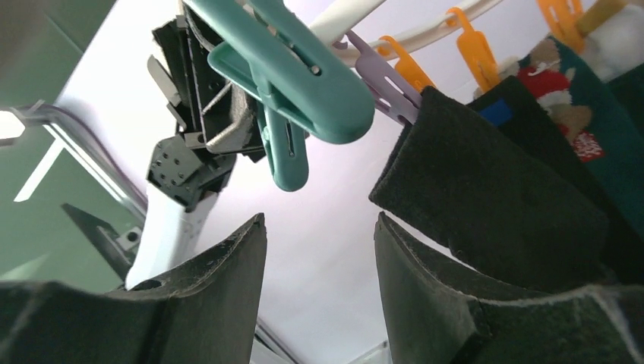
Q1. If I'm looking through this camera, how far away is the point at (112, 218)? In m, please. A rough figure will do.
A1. 0.81 m

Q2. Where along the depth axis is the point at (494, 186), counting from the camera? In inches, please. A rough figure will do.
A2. 7 in

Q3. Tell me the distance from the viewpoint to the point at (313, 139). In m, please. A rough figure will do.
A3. 0.66 m

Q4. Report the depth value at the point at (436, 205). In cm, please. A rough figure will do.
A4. 17 cm

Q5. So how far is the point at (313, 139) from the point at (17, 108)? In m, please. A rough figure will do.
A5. 0.66 m

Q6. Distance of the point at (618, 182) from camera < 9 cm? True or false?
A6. false

